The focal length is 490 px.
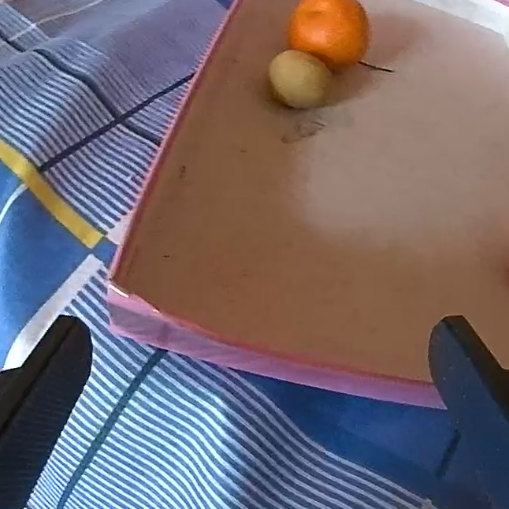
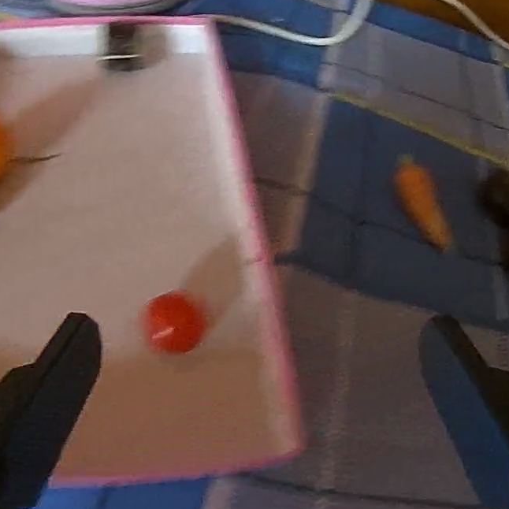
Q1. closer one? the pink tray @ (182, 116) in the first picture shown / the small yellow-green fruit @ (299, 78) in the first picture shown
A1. The pink tray.

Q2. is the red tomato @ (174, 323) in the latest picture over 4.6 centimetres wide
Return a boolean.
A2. False

